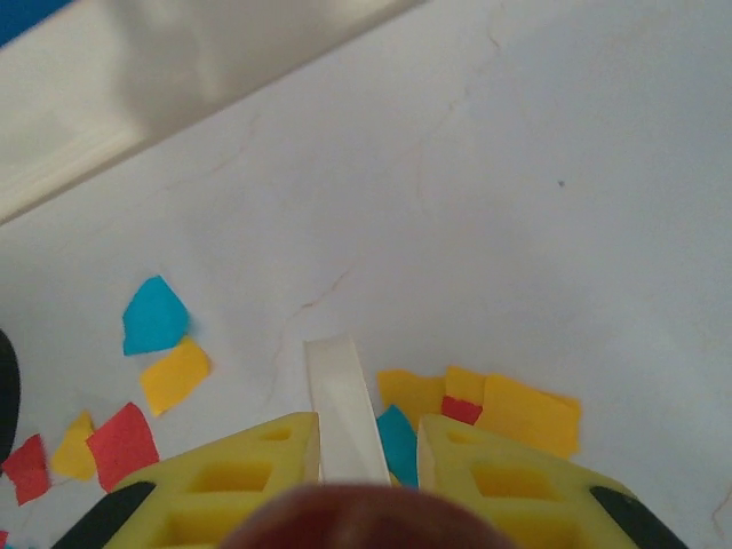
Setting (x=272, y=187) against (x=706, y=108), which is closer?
(x=706, y=108)

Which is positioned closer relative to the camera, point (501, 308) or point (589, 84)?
point (501, 308)

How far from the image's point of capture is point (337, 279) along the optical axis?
0.328m

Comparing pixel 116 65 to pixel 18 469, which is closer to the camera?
pixel 18 469

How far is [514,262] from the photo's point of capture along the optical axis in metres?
0.290

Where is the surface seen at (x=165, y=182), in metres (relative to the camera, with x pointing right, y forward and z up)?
(-0.189, 0.425, 0.087)

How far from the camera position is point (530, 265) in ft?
0.938

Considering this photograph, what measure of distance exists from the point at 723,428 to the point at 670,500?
45mm

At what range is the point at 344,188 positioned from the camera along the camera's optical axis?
1.163ft

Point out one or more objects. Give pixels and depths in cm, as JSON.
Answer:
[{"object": "flat whitish scraper", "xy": [341, 406], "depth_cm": 16.0}]

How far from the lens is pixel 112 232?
0.424 m

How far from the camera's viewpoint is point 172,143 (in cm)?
44.2

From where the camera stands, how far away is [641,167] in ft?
0.935

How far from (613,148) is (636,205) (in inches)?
1.76

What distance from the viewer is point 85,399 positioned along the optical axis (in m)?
0.364

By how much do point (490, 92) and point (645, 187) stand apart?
5.22 inches

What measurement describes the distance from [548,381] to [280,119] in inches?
12.14

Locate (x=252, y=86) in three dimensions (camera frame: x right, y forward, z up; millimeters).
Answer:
(-110, 443, 186)
